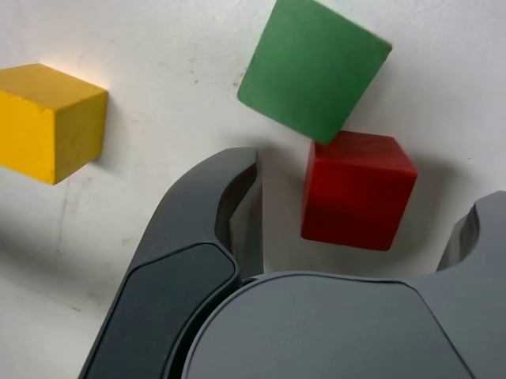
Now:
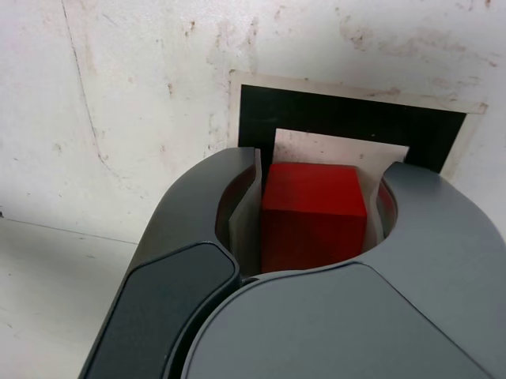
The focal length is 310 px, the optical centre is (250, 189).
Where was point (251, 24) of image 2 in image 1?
hidden
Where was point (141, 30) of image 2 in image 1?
[129, 212]
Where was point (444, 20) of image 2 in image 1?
hidden
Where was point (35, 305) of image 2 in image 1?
out of view
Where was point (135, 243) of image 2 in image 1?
[74, 299]
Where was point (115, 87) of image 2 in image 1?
[99, 226]
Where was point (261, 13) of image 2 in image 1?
hidden
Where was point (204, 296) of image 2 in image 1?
on the gripper
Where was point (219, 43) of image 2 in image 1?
hidden
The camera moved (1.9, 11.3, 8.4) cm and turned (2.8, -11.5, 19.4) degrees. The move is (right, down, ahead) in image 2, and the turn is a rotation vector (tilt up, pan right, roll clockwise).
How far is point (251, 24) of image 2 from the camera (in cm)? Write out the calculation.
Same point in image 1: hidden, so can't triangulate
Depth ≈ 12.3 cm
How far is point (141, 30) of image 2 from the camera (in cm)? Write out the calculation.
Same point in image 1: (129, 212)
Lens distortion: small
Corrected for the turn = (129, 212) rotated by (-2.8, 11.5, -19.4) degrees = (211, 253)
Parallax in y = 253 − 30 = 223 px
Pixels from centre = 253 − 189 = 64 px
Depth = (focal length × move down − pixels from centre × move ahead) ÷ parallax = (310 × 11.3 − 64 × 8.4) ÷ 223 = (3503 − 537.6) ÷ 223 = 2965.4 ÷ 223 = 13.3 cm
